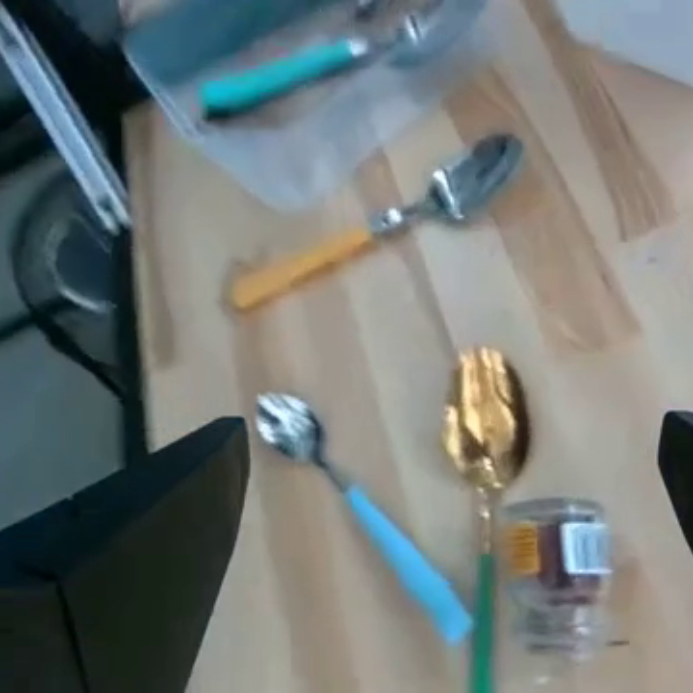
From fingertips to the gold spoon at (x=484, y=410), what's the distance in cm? 17.2 cm.
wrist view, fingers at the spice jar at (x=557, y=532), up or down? Down.
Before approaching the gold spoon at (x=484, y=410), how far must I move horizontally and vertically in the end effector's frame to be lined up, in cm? Right 2.2 cm, down 7.1 cm.
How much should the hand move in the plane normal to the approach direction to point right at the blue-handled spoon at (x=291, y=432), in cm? Left 7.2 cm, down 10.1 cm.
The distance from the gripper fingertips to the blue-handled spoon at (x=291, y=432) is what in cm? 22.6 cm.
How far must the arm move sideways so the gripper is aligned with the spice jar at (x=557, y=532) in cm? Right 4.5 cm.
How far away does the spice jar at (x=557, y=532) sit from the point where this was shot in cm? 23.7 cm.
